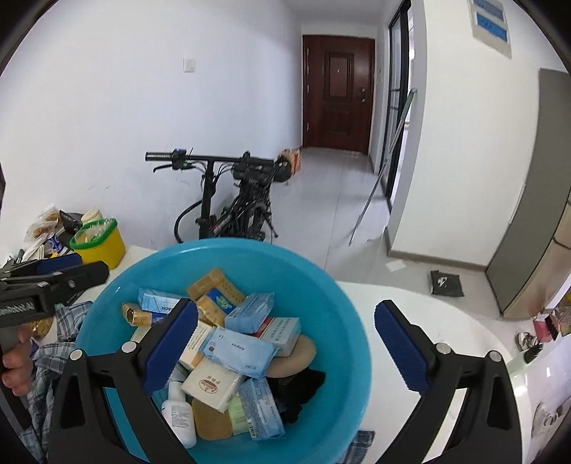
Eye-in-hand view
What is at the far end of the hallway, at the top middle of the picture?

A dark brown door

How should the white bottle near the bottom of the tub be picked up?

Grip it gently around its body and lift it slowly so the items around it don't get knocked.

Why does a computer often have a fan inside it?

The fan moves air over hot parts to keep them from overheating.

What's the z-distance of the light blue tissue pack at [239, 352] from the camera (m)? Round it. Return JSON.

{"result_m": 0.2}

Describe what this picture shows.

A teal tub full of small packs, bottles and other items sits on a white surface between dark gripper parts, with a mechanical arm on a stand behind it and a hallway leading to a door.

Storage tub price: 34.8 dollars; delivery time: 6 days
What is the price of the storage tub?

34.8 dollars

